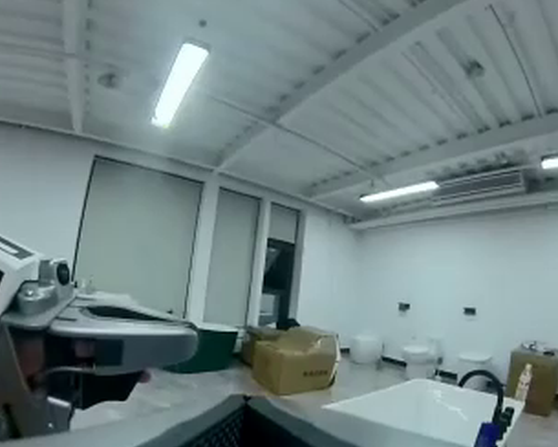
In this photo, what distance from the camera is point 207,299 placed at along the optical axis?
12.383ft

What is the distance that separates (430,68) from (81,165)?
3.832 metres

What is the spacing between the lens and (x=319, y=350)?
9.178 ft

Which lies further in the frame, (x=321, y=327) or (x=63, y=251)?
(x=321, y=327)

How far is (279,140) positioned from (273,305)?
2.704 m

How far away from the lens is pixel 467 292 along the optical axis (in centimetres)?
361.5

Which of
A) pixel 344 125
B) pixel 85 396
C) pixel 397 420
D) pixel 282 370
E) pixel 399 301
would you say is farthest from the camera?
pixel 399 301

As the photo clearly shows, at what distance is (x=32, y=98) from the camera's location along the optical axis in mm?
2271

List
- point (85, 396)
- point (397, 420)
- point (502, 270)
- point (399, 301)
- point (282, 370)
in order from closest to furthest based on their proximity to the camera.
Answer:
point (85, 396), point (397, 420), point (282, 370), point (502, 270), point (399, 301)

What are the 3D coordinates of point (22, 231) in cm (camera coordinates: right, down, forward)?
(-302.6, -0.6, 249.6)

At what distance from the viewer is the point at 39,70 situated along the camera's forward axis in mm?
1921

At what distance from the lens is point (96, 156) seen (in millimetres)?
3134

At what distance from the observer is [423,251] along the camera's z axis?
14.326 ft

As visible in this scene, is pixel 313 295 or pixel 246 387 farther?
pixel 313 295

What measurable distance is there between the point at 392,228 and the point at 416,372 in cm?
253.8

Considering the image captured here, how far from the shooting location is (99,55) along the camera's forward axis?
6.321 feet

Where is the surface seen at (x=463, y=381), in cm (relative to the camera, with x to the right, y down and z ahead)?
(79.6, 62.9, 93.8)

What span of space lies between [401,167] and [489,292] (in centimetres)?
215.6

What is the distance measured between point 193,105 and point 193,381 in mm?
2915

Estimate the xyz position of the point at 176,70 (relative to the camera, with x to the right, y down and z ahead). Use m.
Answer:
(-0.686, -1.090, 1.765)

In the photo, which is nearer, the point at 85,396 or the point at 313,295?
the point at 85,396

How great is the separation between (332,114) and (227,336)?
9.065 feet

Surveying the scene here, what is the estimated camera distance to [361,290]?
5.209m
